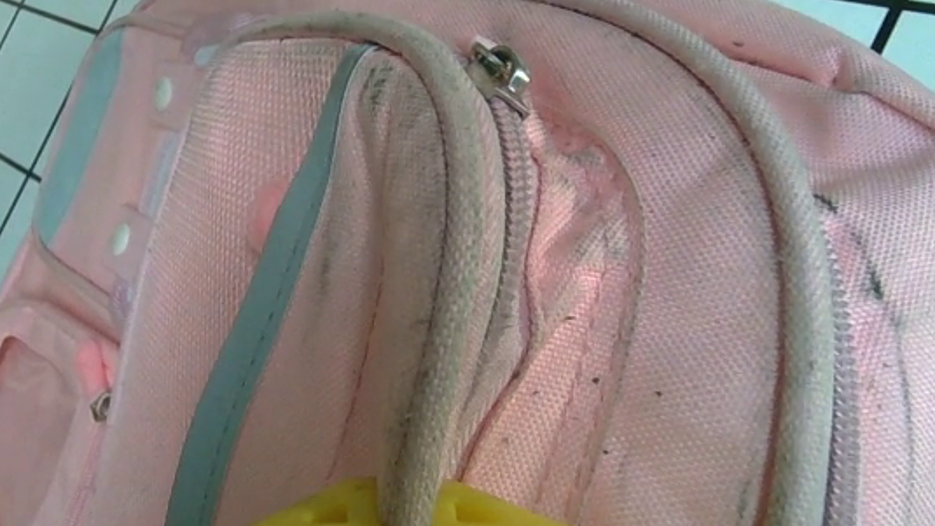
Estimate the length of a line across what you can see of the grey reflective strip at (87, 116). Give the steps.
Physical span ≈ 10.1 cm
Opposite edges: (40, 237), (122, 31)
Span in the image = √((122 − 40)² + (237 − 31)²) = 222 px
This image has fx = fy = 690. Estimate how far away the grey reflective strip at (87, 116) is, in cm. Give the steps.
Distance from the camera = focal length × physical span / span in the image = 690 × 10.1 / 222 = 31.4 cm
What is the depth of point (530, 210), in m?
0.094
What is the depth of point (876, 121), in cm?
10.6
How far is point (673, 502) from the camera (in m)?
0.087
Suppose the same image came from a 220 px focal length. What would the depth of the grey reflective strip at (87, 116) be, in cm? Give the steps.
Distance from the camera = focal length × physical span / span in the image = 220 × 10.1 / 222 = 10.0 cm
